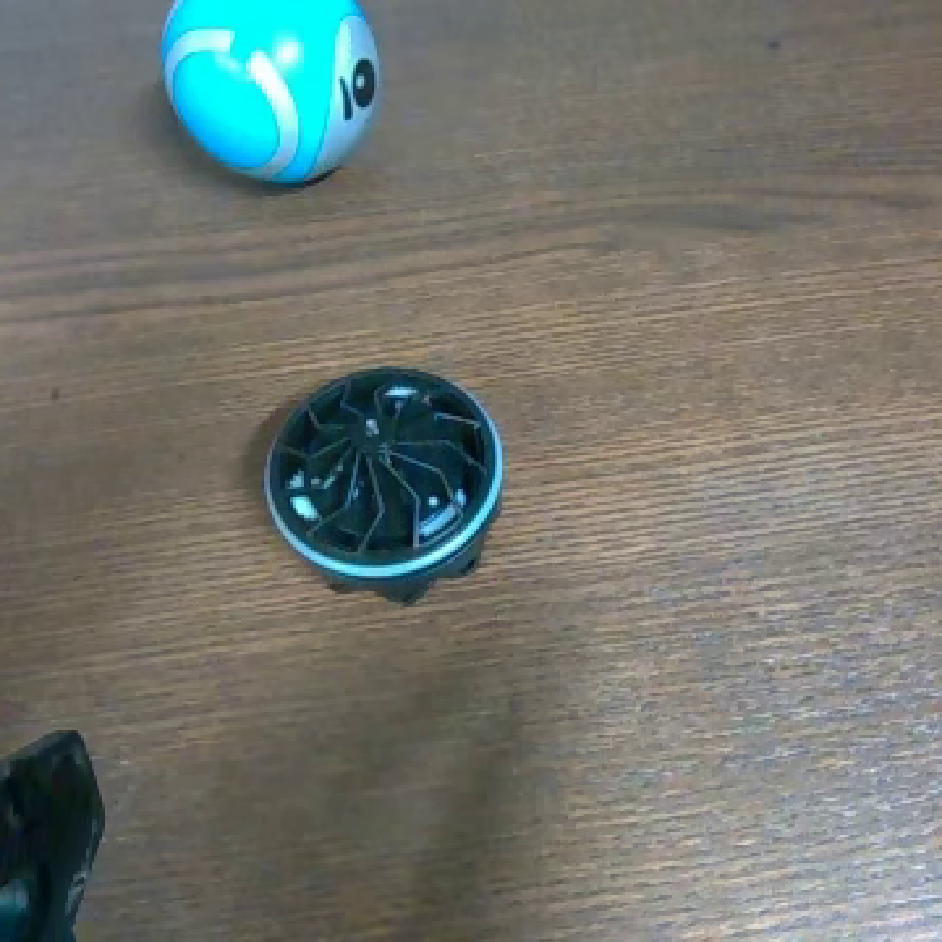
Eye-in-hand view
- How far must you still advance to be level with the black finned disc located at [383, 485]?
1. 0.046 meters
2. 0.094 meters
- 2
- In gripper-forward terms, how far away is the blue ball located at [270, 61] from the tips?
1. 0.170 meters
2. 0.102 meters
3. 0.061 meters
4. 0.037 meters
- 1
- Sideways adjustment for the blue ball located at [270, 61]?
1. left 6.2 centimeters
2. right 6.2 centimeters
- 1
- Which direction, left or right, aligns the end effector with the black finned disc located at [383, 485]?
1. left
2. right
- 1
